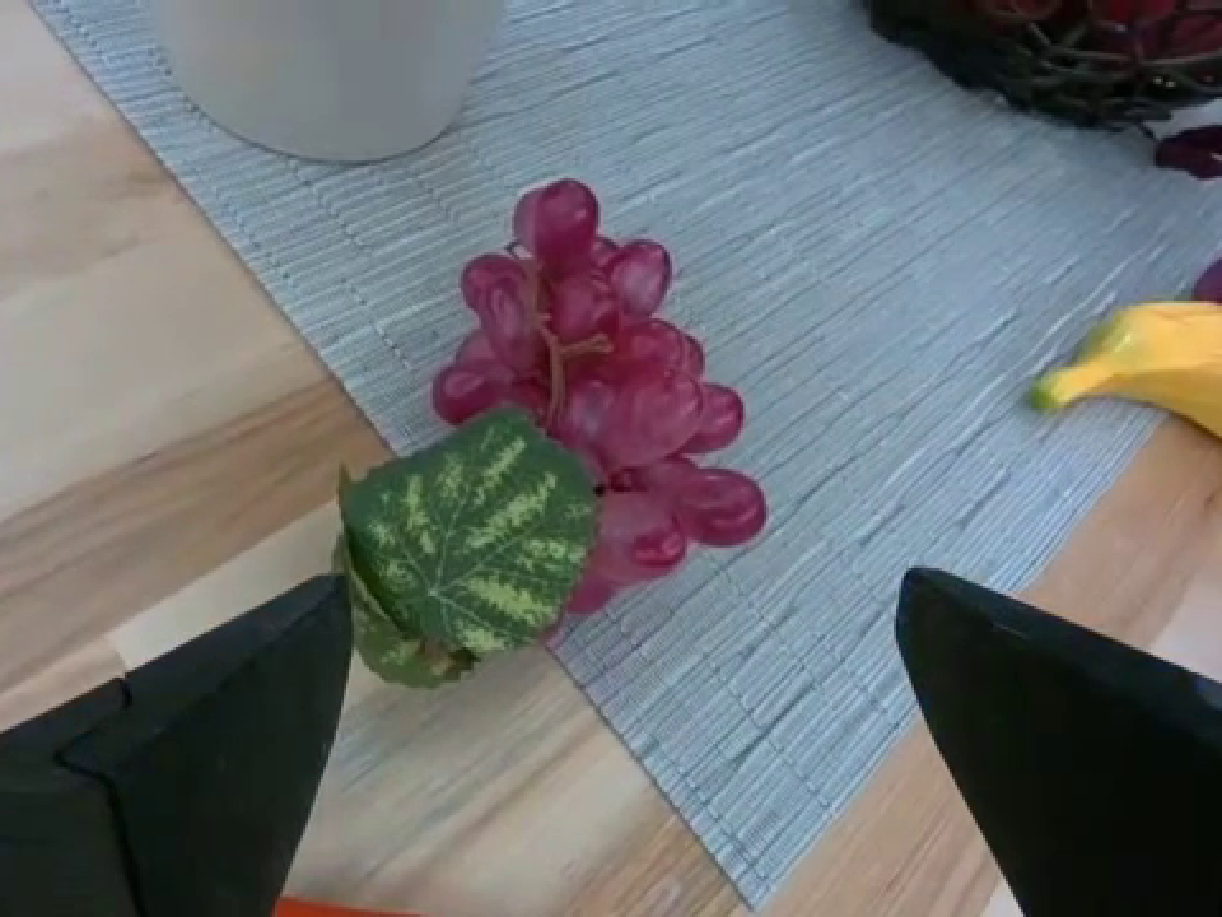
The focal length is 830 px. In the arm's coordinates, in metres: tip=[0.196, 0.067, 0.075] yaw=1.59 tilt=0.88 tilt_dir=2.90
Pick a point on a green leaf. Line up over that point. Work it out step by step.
Green leaf: pixel (472, 513)
Going straight down, the gripper lands at: (478, 732)
Error right in the image ≈ -0.013 m
Error up in the image ≈ 0.030 m
Image right, in the arm's axes = (cos(yaw), sin(yaw)) = (cos(1.59), sin(1.59)) = (-0.019, 1.000)
Image up, in the arm's axes = (-sin(yaw), cos(yaw)) = (-1.000, -0.019)
Move = error right × image right + error up × image up = -0.013 × (-0.019, 1.000) + 0.030 × (-1.000, -0.019) = (-0.030, -0.014) m
Target = tip + move = (0.196, 0.067) + (-0.030, -0.014) = (0.166, 0.053) m
Distance to move = √((-0.030)² + (-0.014)²) = 0.033 m
Lined up already (within 0.02 m)? 0.033 ≥ 0.02, so no
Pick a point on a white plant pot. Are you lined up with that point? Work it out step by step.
White plant pot: pixel (329, 77)
Going straight down, the gripper lands at: (478, 732)
Error right in the image ≈ -0.055 m
Error up in the image ≈ 0.156 m
Image right, in the arm's axes = (cos(yaw), sin(yaw)) = (cos(1.59), sin(1.59)) = (-0.019, 1.000)
Image up, in the arm's axes = (-sin(yaw), cos(yaw)) = (-1.000, -0.019)
Move = error right × image right + error up × image up = -0.055 × (-0.019, 1.000) + 0.156 × (-1.000, -0.019) = (-0.155, -0.058) m
Target = tip + move = (0.196, 0.067) + (-0.155, -0.058) = (0.041, 0.009) m
Distance to move = √((-0.155)² + (-0.058)²) = 0.165 m
Lined up (within 0.02 m)? 0.165 ≥ 0.02, so no
